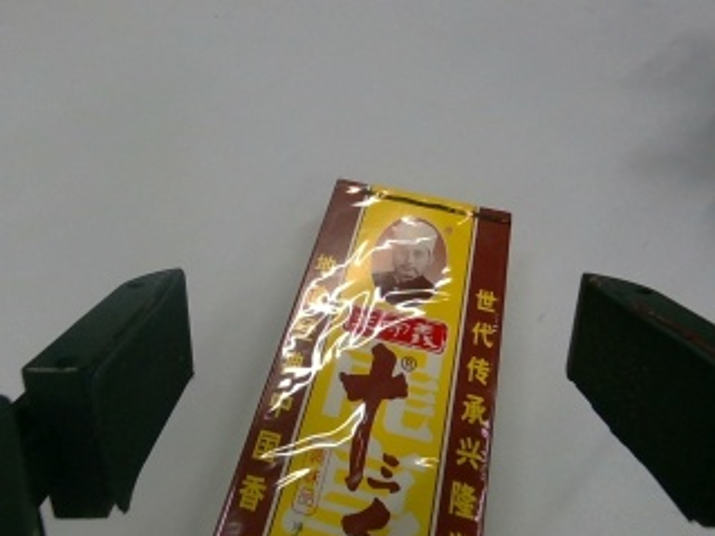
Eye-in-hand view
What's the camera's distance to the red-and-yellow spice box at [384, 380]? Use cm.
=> Maybe 12.5 cm.
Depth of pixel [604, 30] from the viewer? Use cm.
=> 25.7 cm.
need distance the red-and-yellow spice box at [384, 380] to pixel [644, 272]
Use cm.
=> It's about 11.0 cm.
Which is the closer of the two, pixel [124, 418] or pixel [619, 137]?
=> Pretty sure it's pixel [124, 418].
